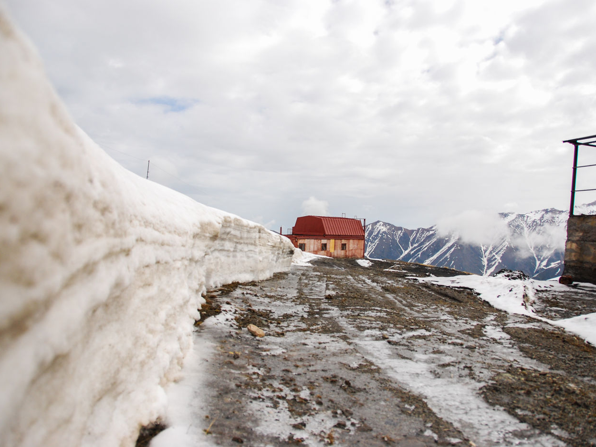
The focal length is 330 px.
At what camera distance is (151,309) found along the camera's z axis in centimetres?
262

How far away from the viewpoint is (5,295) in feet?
2.96

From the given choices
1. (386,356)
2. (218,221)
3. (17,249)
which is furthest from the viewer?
(218,221)

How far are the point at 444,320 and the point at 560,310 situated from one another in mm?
3681

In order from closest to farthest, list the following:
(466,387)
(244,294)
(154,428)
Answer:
(154,428)
(466,387)
(244,294)

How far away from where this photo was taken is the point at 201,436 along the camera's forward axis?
219cm

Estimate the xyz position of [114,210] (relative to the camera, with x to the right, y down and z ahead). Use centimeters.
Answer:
(-98, -7, 175)

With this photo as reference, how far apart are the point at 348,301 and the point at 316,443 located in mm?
5335

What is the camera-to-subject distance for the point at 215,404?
259 centimetres

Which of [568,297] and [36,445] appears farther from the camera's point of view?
[568,297]

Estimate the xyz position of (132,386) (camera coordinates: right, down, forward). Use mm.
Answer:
(-1078, 1065, 2152)

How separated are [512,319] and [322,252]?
26.9 meters

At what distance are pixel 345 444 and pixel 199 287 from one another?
9.85ft

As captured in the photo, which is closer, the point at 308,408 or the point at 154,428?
the point at 154,428

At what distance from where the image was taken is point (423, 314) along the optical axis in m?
6.67

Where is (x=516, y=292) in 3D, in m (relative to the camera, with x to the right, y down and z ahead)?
(5.66, 1.79, 8.70)

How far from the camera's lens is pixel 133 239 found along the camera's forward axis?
2.11 metres

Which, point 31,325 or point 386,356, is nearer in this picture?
point 31,325

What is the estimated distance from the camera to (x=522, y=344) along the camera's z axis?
4732 millimetres

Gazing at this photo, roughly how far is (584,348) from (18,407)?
242 inches

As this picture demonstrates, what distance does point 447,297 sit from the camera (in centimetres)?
919

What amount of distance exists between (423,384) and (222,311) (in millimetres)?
2894

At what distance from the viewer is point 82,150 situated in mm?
1424
